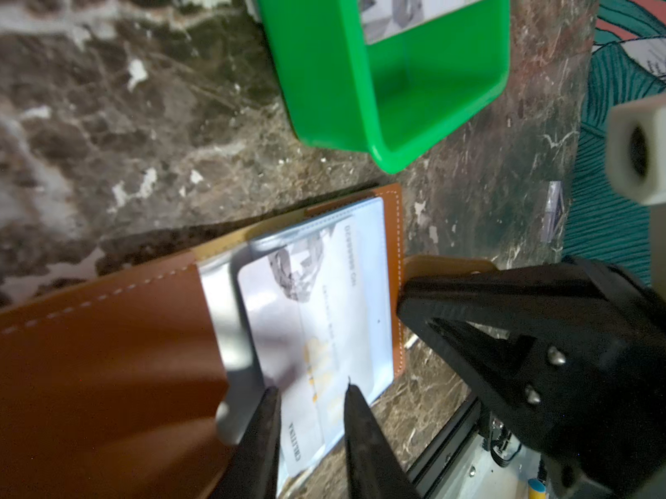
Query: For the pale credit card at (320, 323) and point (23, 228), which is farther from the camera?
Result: the pale credit card at (320, 323)
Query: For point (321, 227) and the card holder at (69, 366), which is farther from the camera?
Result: point (321, 227)
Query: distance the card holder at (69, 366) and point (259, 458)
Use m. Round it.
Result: 0.05 metres
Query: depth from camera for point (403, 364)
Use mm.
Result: 168 millimetres
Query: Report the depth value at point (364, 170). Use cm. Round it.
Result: 13 centimetres
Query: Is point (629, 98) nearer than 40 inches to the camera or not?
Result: yes
